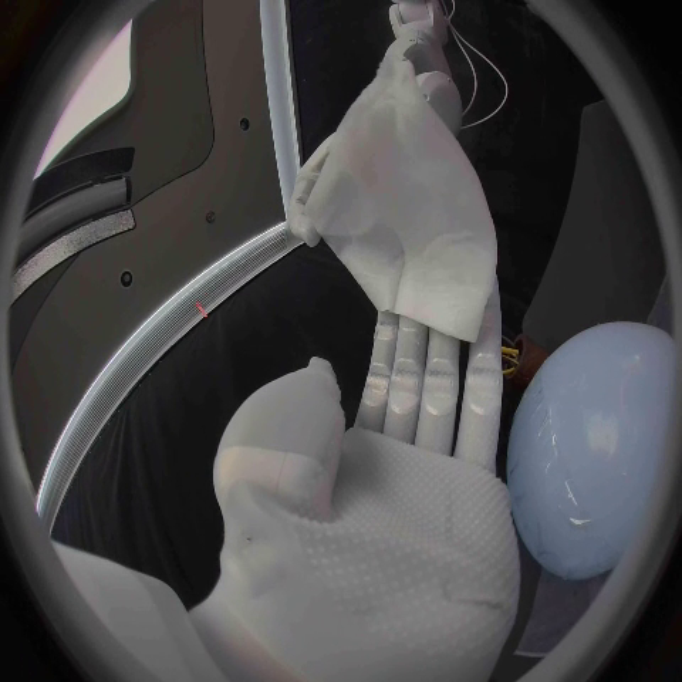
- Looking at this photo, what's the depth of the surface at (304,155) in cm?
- about 116.5 centimeters
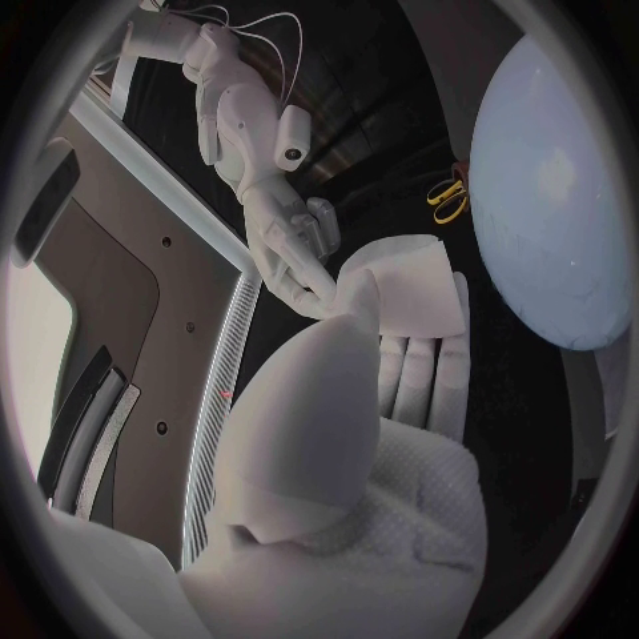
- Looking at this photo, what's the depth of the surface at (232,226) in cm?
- about 133.7 centimeters
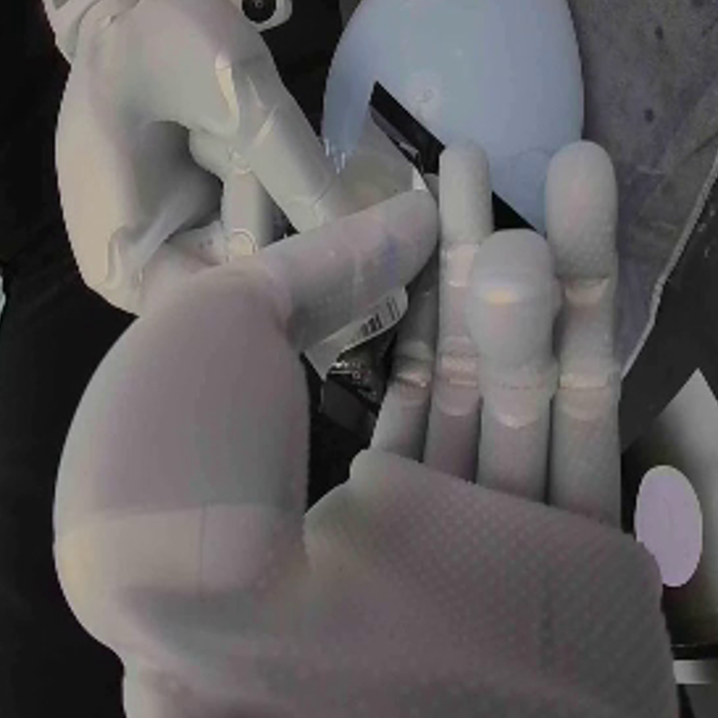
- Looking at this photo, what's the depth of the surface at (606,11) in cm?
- about 14.4 centimeters
